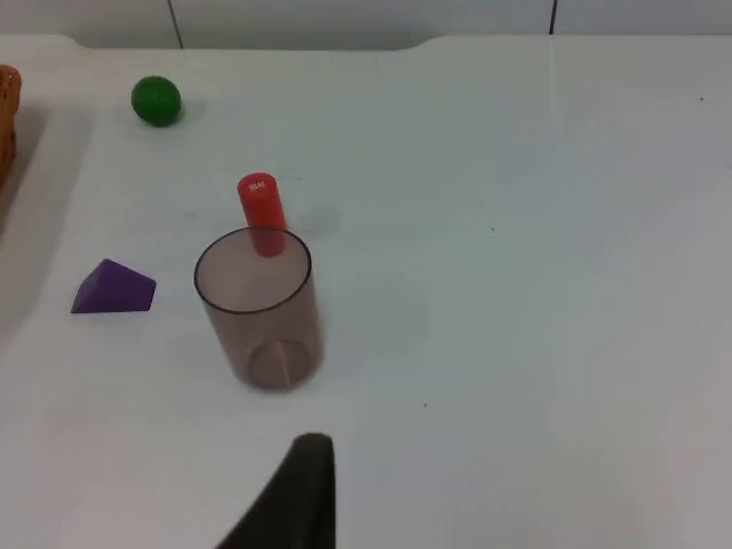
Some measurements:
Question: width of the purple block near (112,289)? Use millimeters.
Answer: About 37 millimeters across.

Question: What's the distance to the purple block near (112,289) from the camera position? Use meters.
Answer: 0.503 meters.

